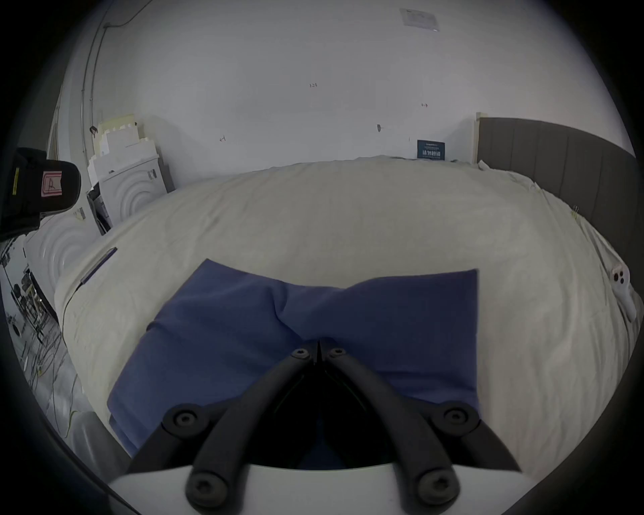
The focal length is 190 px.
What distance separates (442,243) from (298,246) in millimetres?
217

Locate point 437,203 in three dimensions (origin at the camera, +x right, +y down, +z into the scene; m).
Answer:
(0.262, -0.123, 0.370)

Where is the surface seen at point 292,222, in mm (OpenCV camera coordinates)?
(-54, -66, 343)

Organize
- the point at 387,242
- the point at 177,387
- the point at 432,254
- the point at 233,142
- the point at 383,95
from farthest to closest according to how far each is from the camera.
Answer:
1. the point at 233,142
2. the point at 383,95
3. the point at 387,242
4. the point at 432,254
5. the point at 177,387

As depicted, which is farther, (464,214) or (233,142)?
(233,142)

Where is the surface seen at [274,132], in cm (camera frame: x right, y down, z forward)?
(-25.2, -65.8, 83.9)

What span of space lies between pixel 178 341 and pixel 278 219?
0.277m

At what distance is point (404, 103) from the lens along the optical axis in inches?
26.21

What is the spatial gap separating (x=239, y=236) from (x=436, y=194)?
0.474m

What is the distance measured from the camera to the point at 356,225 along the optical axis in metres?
0.314

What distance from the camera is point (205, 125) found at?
820mm

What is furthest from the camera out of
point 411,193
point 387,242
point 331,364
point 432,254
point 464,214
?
point 411,193

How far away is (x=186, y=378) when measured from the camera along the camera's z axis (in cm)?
12.1

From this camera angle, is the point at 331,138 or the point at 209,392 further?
the point at 331,138

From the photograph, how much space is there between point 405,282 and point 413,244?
0.127m

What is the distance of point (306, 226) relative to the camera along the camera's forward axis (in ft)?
1.069

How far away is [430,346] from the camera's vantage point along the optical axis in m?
0.124

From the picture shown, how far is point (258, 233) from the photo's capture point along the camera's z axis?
0.321 m

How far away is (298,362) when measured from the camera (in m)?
0.078

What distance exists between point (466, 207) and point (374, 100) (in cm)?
72.5

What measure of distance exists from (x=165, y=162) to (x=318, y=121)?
1.143 m

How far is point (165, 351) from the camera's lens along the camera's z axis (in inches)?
5.33

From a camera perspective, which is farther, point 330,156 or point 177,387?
point 330,156
